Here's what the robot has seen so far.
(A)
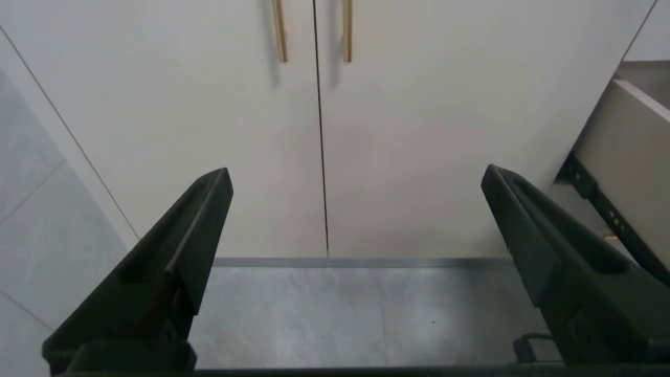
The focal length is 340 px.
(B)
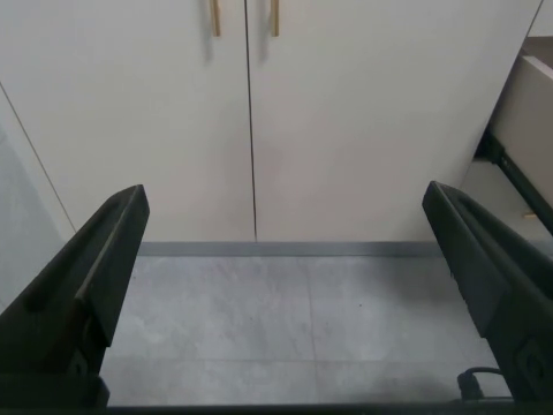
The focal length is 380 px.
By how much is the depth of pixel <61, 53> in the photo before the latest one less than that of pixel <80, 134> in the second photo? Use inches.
8.1
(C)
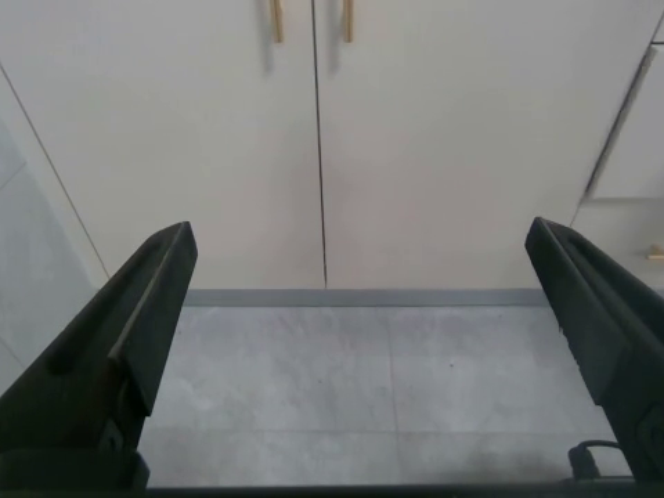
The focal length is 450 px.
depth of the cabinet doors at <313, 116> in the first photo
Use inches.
20.1
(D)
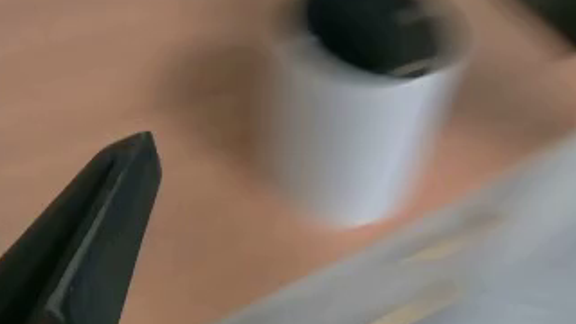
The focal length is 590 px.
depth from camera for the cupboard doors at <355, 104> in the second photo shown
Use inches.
24.8
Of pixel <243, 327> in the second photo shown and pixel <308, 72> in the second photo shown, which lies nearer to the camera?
pixel <308, 72> in the second photo shown
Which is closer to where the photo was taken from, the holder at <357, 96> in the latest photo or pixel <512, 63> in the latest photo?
holder at <357, 96> in the latest photo
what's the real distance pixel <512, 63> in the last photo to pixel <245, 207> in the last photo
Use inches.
16.8
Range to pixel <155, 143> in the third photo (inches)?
25.5
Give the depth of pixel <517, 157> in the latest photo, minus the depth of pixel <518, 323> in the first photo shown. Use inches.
-4.1
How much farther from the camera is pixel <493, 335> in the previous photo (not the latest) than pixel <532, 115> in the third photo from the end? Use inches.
13.4
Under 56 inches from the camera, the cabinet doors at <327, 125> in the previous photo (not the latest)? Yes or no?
yes
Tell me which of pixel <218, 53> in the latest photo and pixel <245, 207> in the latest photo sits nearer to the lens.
pixel <245, 207> in the latest photo
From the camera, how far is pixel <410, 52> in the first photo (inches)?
17.3
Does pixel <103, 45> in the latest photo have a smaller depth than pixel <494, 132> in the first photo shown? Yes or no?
no
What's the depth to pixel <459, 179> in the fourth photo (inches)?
25.0
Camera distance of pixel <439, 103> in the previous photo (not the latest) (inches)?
23.7
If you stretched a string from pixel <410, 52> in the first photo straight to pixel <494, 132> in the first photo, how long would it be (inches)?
7.7
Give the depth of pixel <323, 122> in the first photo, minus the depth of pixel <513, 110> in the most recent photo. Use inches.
-7.5
